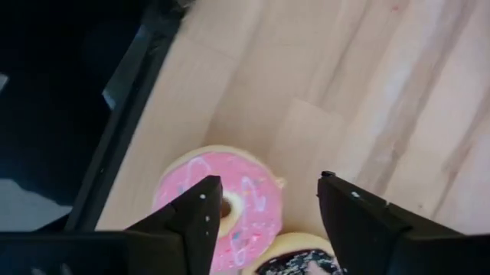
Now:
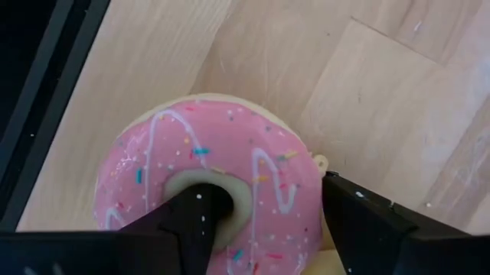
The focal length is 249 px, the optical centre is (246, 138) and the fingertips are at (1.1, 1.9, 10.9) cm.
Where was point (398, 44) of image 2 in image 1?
[323, 111]
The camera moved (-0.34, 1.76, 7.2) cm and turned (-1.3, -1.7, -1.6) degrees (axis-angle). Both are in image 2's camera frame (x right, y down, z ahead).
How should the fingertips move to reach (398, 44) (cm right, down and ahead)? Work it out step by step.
Match in image 1: (323, 111)
Lens distortion: small
Corrected for the turn = (323, 111) rotated by (1.3, 1.7, 1.6) degrees = (332, 107)
Shift in x = 332 − 398 = -66 px
Pixels from centre = 332 − 246 = 86 px
Depth = (focal length × move right − pixels from centre × move ahead) ÷ shift = (249 × (-0.34) − 86 × 7.2) ÷ (-66) = (-84.66 − 619.2) ÷ (-66) = -703.86 ÷ (-66) = 10.7 cm
Right of the camera = (x − centre x) × depth ÷ focal length = (398 − 246) × 10.7 ÷ 249 = 6.5 cm
Down from the camera = (y − centre y) × depth ÷ focal length = (44 − 138) × 10.7 ÷ 249 = -4.0 cm
From the fingertips = (right, down, depth) − fingertips = (6.5, -4.0, 10.7) − (1.1, 1.9, 10.9) = (5.4, -5.9, -0.2) cm
Would the fingertips close on that exact spot? no
